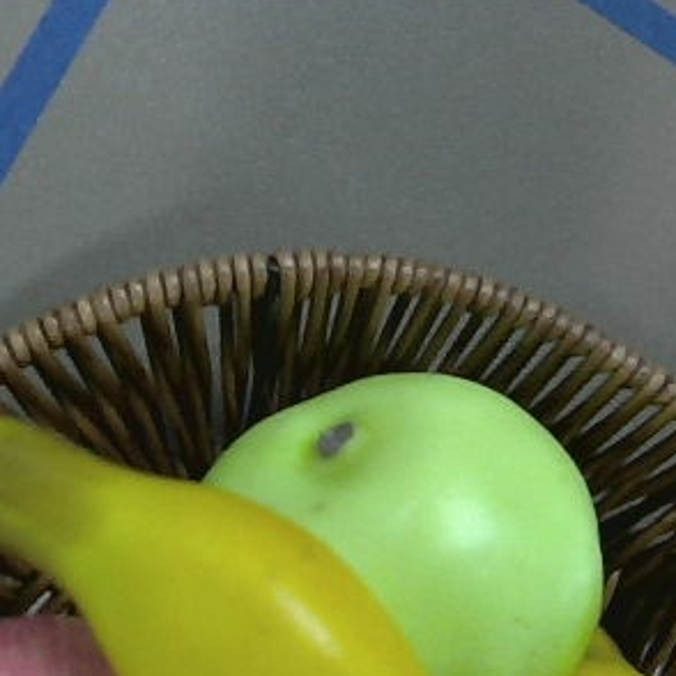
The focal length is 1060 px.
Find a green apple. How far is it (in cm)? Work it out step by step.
Position in the image: (419, 472)
Opposite edges: (316, 395), (578, 660)
Apparent size = √((578 - 316)² + (660 - 395)²) = 373 px
Physical size ≈ 6.4 cm
Distance from the camera = focal length · physical size / apparent size = 1060 · 6.4 / 373 = 18.2 cm
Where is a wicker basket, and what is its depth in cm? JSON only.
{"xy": [152, 369], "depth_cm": 20.7}
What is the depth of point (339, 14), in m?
0.24
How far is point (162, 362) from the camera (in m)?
0.20
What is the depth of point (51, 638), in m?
0.17
